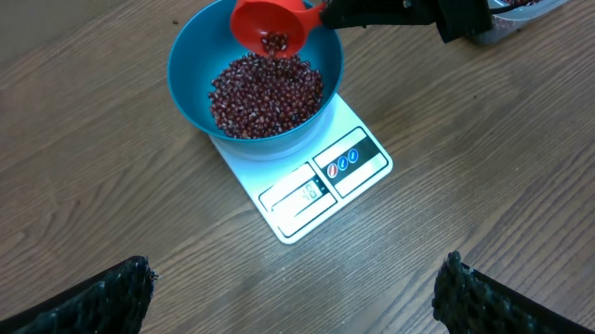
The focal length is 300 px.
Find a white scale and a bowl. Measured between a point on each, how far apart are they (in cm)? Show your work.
White scale: pixel (302, 182), depth ≈ 33.1 cm
Bowl: pixel (205, 49), depth ≈ 32.6 cm
Offset across the image ≈ 17.8 cm
Depth offset = 33.1 - 32.6 = 0.5 cm
Straight-line distance = √(offset across the image² + depth offset²) = √(17.8² + 0.5²) = 17.8 cm
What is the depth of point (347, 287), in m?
0.31
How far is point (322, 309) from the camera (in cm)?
30.8
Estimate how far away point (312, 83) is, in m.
0.33
